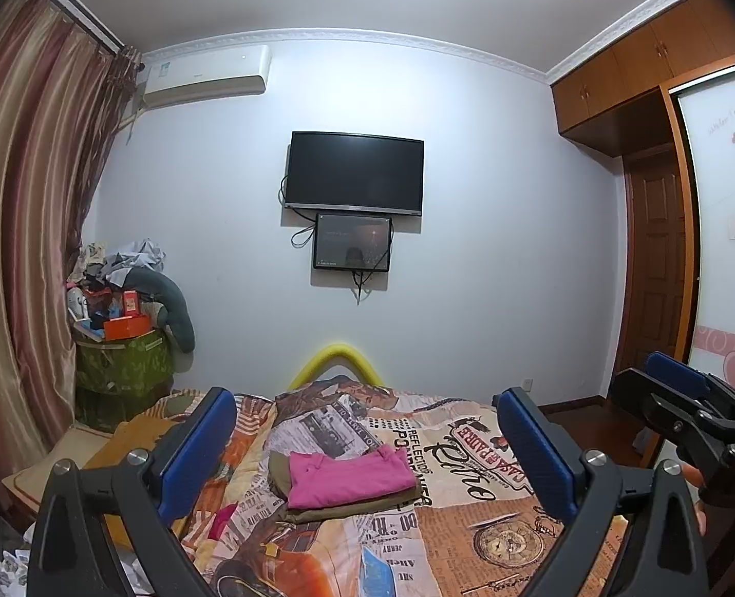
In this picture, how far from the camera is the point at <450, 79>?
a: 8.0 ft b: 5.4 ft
b
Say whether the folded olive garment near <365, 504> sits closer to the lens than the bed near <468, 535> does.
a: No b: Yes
a
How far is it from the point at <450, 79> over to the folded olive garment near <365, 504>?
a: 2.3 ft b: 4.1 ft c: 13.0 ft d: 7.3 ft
d
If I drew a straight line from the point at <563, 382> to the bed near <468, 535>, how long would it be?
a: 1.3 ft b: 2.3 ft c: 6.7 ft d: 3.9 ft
c
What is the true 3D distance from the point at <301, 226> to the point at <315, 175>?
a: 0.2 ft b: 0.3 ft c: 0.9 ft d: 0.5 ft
c
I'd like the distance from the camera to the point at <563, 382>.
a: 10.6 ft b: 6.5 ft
b
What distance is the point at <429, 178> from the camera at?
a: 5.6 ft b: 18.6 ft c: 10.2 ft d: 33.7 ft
a
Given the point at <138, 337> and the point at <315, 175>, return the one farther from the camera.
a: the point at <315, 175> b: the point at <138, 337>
a
